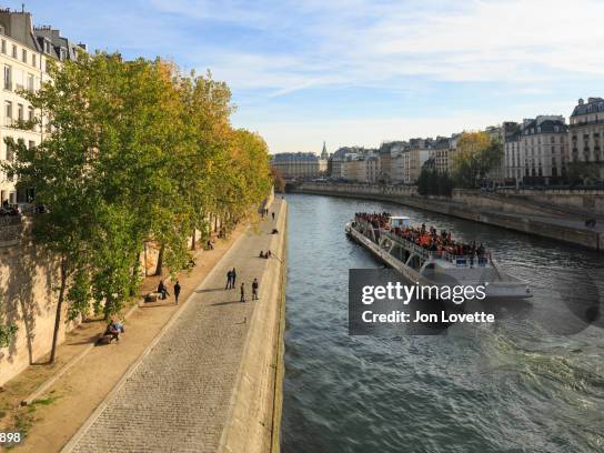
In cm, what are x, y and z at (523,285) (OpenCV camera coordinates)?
(1340, 360, 3272)

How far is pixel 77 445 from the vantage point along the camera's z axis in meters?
13.6

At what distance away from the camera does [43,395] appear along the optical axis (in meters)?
16.5

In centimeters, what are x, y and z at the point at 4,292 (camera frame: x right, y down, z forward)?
(-990, 220, 1755)

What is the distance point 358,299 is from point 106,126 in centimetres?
2237

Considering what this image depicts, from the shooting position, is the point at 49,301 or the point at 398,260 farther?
the point at 398,260

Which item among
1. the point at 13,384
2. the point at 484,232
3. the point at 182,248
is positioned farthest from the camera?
the point at 484,232

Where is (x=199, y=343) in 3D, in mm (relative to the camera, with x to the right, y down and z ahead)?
(-4188, 4773, 21660)

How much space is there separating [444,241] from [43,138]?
34.0 m

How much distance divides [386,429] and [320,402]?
2.97 meters

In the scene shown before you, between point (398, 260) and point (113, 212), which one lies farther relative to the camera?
point (398, 260)

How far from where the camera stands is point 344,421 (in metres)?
19.2

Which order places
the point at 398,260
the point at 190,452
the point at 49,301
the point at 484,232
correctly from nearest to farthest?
the point at 190,452 < the point at 49,301 < the point at 398,260 < the point at 484,232

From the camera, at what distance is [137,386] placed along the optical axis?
1736cm

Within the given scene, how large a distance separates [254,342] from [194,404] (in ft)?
20.7

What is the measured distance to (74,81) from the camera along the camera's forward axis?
22109mm

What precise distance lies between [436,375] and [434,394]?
74.5 inches

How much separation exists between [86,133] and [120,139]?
51.2 inches

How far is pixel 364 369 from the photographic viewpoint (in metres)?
24.0

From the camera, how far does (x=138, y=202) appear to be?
2173cm

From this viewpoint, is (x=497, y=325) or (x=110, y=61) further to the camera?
(x=497, y=325)

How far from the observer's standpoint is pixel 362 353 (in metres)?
26.0

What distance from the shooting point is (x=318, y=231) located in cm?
7991
